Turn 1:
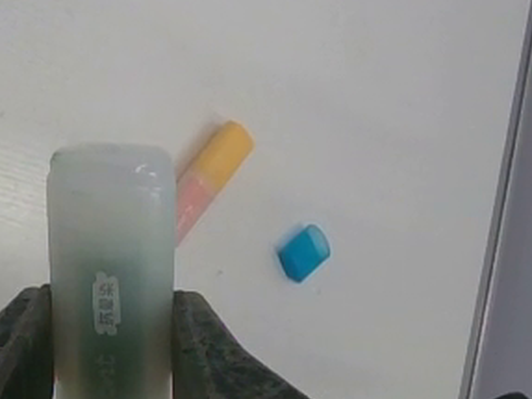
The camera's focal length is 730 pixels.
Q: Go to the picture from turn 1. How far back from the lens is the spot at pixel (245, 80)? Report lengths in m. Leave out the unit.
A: 0.450
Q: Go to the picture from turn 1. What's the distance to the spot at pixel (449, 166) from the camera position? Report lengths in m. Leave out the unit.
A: 0.604
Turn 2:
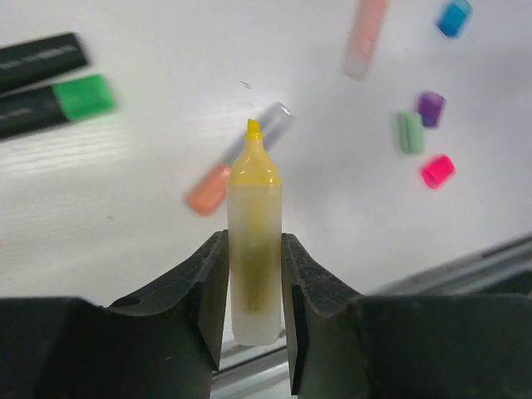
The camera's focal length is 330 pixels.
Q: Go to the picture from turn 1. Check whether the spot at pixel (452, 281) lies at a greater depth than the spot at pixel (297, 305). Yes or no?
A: Yes
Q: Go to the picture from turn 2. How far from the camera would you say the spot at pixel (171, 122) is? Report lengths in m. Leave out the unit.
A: 0.263
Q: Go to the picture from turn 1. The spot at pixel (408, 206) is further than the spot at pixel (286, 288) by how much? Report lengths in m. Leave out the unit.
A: 0.088
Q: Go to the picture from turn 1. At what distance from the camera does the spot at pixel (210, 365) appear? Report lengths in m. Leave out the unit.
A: 0.101
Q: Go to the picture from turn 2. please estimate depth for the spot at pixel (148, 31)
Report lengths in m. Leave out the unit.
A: 0.251
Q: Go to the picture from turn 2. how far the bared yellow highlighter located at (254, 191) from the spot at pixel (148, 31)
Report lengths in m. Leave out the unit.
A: 0.199
